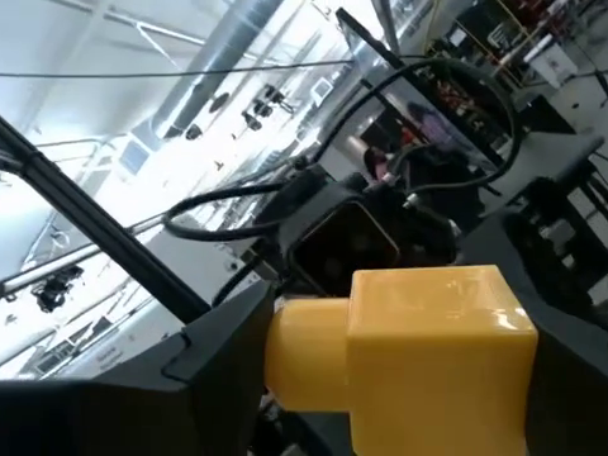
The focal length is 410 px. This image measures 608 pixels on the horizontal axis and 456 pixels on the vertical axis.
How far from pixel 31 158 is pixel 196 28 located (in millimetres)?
3473

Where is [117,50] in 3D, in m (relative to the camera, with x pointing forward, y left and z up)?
(3.245, 1.403, 1.347)

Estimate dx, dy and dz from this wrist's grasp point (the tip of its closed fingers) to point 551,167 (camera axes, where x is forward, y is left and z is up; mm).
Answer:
(800, -558, 160)

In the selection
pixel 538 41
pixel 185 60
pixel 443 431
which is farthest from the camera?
pixel 538 41

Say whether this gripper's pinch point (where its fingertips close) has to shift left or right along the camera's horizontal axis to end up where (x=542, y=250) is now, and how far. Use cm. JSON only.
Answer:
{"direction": "right", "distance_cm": 8.0}

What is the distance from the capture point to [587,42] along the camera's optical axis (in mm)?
4330

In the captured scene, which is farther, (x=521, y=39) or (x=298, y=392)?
(x=521, y=39)

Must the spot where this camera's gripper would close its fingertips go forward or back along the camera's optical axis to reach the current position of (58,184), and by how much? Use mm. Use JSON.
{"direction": "forward", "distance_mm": 563}

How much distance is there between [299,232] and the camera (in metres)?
0.199

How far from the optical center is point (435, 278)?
96 mm

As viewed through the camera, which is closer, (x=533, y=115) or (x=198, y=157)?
(x=533, y=115)

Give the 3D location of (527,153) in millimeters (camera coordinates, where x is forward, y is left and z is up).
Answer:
(1104, -632, 210)

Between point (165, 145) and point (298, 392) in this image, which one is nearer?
point (298, 392)

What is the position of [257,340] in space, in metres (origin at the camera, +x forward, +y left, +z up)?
(0.089, 0.010, -0.024)

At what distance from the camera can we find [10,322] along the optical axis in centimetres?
359.6

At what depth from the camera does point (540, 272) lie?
0.157 metres

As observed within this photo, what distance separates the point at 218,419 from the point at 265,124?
4.431 metres

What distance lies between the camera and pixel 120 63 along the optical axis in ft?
10.967

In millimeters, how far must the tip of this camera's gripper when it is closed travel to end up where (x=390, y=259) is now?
94

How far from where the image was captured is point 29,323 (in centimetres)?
365.9

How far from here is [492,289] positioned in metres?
0.089

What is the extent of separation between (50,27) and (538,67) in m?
4.400

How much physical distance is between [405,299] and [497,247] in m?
0.089

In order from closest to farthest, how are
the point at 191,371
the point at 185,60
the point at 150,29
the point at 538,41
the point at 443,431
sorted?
the point at 191,371
the point at 443,431
the point at 150,29
the point at 185,60
the point at 538,41

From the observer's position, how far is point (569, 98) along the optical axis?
13.027ft

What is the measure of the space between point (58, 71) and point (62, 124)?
0.407 meters

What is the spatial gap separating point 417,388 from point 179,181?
14.058ft
